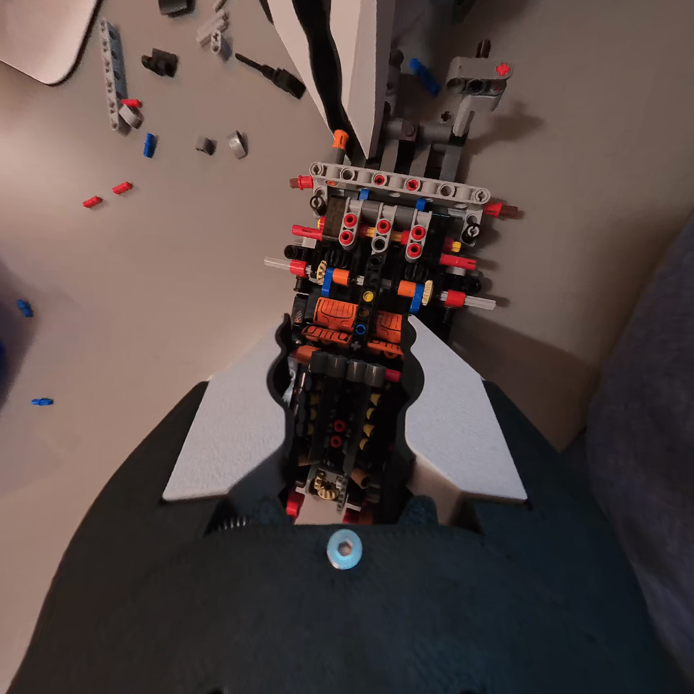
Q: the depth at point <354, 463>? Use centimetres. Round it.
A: 13 cm.
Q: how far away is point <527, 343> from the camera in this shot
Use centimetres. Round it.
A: 15 cm.
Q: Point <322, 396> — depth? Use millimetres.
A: 128 mm.
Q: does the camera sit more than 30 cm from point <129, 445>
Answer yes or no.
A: No.
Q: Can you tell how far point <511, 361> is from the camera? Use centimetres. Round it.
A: 16 cm.
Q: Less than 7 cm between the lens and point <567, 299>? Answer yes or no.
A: No.
